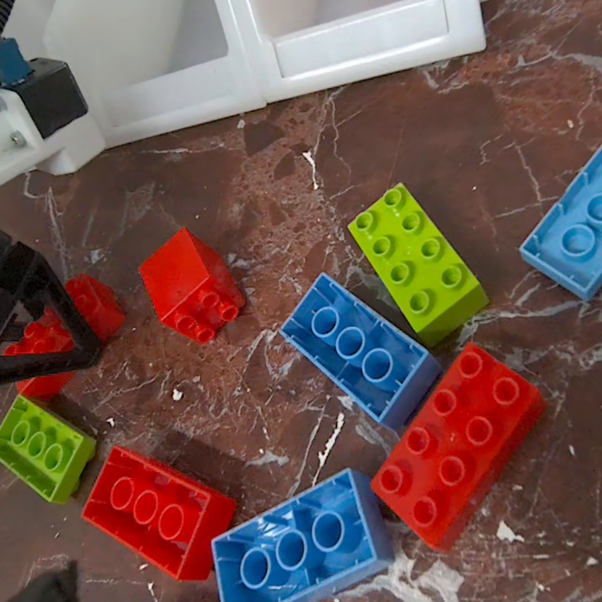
Turn the image a quarter turn counterclockwise. Which of the red lego at (x=473, y=423) or the blue brick at (x=577, y=247) would then be further right?

The red lego

From the camera's view, which side of the blue brick at (x=577, y=247) should you push, right or left, to slide it away from the red lego at (x=473, y=423)?

Left

If the red lego at (x=473, y=423) is the target, which direction of camera turn would correct the aim, right or left?

Right

Once the photo is flipped left to right, which side of the frame holds the blue brick at (x=577, y=247), left or right?

Left

